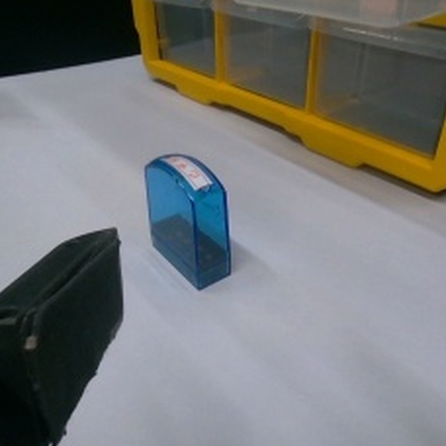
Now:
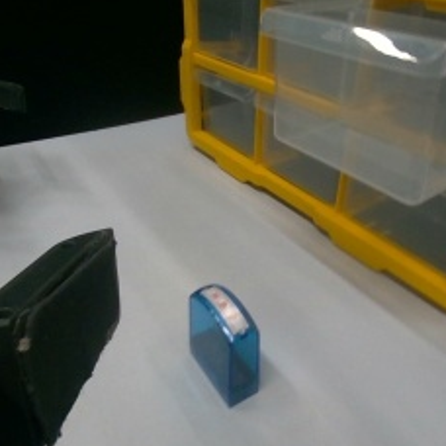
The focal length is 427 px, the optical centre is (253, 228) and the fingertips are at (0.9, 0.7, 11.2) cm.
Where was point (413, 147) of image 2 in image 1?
out of view
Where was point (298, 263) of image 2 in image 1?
[269, 165]
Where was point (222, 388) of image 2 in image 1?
[189, 272]
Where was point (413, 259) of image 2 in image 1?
[393, 146]
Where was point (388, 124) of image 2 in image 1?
out of view
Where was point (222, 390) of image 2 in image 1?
[189, 274]
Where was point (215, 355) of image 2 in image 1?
[180, 240]
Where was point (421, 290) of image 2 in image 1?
[403, 176]
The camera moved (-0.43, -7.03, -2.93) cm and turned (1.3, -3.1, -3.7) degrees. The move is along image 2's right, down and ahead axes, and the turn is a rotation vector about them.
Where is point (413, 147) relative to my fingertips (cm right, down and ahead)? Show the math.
Match in image 1: out of view, so can't triangulate
Depth ≈ 20.8 cm
Right of the camera = (x - centre x) × depth / focal length = (413 - 253) × 20.8 / 427 = 7.8 cm
Down from the camera = (y - centre y) × depth / focal length = (147 - 228) × 20.8 / 427 = -3.9 cm
Offset = (right, down, depth) - fingertips = (7.8, -3.9, 20.8) - (0.9, 0.7, 11.2) = (6.9, -4.6, 9.6) cm
Would the fingertips close on that exact spot? no
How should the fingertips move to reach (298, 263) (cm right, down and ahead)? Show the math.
Match in image 1: (269, 165)
Lens distortion: small
Without the rotation = (269, 165) rotated by (-1.3, 3.1, 3.7) degrees = (296, 177)
Shift in y = 177 - 263 = -86 px
Pixels from centre = 177 - 228 = -51 px
Depth = (focal length × move down - pixels from centre × move ahead) / shift = (427 × (-7.03) - (-51) × (-2.93)) / (-86) = (-3001.81 - 149.43) / (-86) = -3151.24 / (-86) = 36.6 cm
Right of the camera = (x - centre x) × depth / focal length = (298 - 253) × 36.6 / 427 = 3.9 cm
Down from the camera = (y - centre y) × depth / focal length = (263 - 228) × 36.6 / 427 = 3.0 cm
Offset = (right, down, depth) - fingertips = (3.9, 3.0, 36.6) - (0.9, 0.7, 11.2) = (3.0, 2.3, 25.4) cm
Would the fingertips close on that exact spot? no
